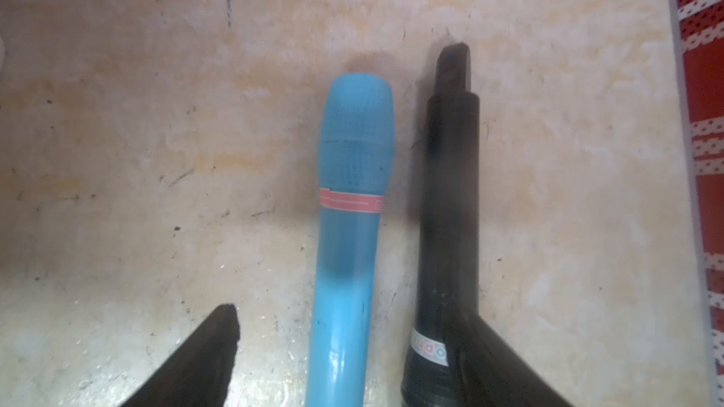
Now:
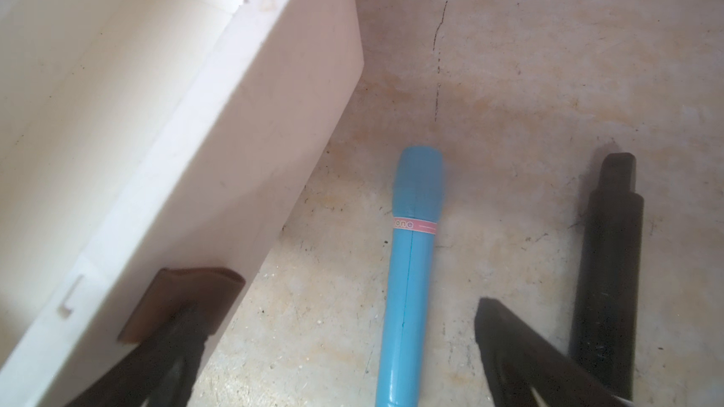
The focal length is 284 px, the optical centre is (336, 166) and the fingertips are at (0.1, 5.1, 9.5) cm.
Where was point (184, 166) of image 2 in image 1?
out of view
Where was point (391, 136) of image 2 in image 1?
[163, 59]
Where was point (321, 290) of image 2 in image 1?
[79, 334]
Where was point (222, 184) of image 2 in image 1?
out of view
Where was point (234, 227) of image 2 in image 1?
out of view
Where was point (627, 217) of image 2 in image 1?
[464, 123]
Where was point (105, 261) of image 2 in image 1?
out of view
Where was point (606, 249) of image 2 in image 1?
[445, 168]
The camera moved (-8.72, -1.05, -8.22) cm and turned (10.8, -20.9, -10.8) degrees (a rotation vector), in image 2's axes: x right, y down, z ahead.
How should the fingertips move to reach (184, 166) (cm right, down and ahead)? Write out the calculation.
In image 1: out of view, so can't triangulate
Depth by eye ≈ 8.3 cm
Right of the camera = (x - centre x) × depth / focal length = (184 - 336) × 8.3 / 284 = -4.4 cm
Down from the camera = (y - centre y) × depth / focal length = (166 - 166) × 8.3 / 284 = 0.0 cm
Offset = (right, down, depth) - fingertips = (-4.4, 0.0, 8.3) - (0.1, 5.1, 9.5) = (-4.5, -5.1, -1.2) cm
If I closed now, would that point be between the fingertips? no
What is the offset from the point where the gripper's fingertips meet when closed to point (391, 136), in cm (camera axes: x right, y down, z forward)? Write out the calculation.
In image 1: (163, 59)
Lens distortion: small
With the camera's turn undone = (163, 59) rotated by (-10.8, 20.9, 10.8) degrees = (302, 110)
Disparity in x = 302 - 391 = -89 px
Pixels from centre = 302 - 336 = -34 px
Depth = (focal length × move right - pixels from centre × move ahead) / disparity = (284 × (-8.72) - (-34) × (-8.22)) / (-89) = (-2476.48 - 279.48) / (-89) = -2755.96 / (-89) = 31.0 cm
Right of the camera ≈ 6.0 cm
Down from the camera ≈ -3.0 cm
Offset = (right, down, depth) - fingertips = (6.0, -3.0, 31.0) - (0.1, 5.1, 9.5) = (5.9, -8.1, 21.5) cm
If I closed now, would that point be between the fingertips? no
